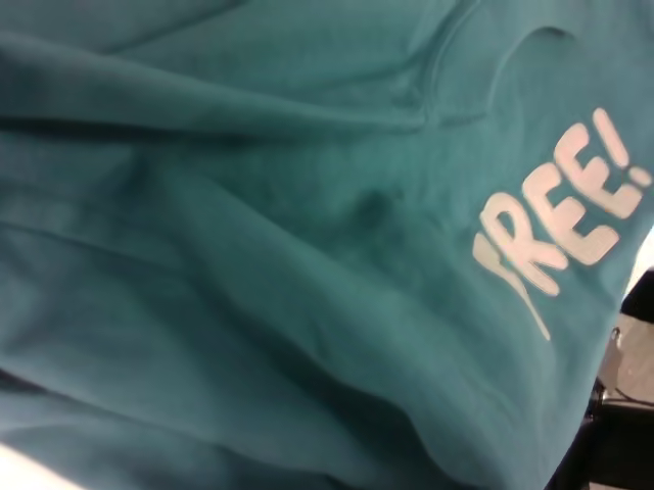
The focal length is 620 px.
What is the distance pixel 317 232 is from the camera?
0.226 meters

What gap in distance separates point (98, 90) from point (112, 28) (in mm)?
21

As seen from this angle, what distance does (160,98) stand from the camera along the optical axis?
18.6cm

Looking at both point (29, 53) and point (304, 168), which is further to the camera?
point (304, 168)

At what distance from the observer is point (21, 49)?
0.164 metres

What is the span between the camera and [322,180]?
8.97 inches

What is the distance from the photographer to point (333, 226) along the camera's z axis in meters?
0.231

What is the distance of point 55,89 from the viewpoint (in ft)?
0.554

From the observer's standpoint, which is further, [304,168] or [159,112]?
[304,168]

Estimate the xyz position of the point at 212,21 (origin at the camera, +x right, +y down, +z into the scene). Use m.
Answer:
(-0.035, -0.074, 0.204)

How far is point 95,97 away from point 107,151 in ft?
0.056

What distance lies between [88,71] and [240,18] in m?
0.060

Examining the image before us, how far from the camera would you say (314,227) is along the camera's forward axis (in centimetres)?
22.5

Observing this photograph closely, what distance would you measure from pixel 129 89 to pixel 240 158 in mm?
43

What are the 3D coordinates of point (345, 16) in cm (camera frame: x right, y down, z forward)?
(1.0, -9.0, 24.2)

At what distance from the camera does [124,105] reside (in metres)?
0.180

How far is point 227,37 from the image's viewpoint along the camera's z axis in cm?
20.7

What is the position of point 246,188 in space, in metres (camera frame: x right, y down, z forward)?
(-0.025, -0.020, 0.210)

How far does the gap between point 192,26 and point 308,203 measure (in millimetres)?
70

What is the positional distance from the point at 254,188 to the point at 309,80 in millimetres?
48
